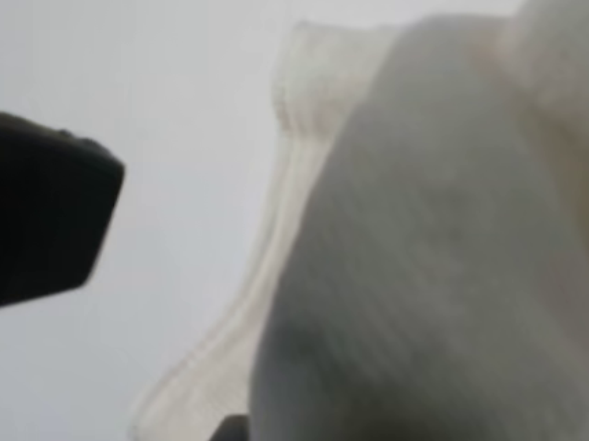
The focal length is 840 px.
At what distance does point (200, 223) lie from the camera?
10.93 inches

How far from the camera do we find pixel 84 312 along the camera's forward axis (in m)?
0.32

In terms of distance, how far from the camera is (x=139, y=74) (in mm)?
304

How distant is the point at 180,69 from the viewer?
0.945 feet

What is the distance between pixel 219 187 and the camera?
10.69 inches

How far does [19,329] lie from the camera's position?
1.155ft

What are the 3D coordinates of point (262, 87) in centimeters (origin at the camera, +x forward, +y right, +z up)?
(26.0, -1.0, 4.1)

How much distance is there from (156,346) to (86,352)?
0.141 feet

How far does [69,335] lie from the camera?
327mm

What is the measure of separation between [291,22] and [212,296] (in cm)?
9.0

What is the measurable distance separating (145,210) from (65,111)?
66 mm

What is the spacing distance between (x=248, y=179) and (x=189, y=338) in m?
0.06

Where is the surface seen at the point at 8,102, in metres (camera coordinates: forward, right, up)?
(0.365, -0.120, 0.050)

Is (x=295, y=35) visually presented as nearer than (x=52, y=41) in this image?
Yes

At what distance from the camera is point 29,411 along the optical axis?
345mm
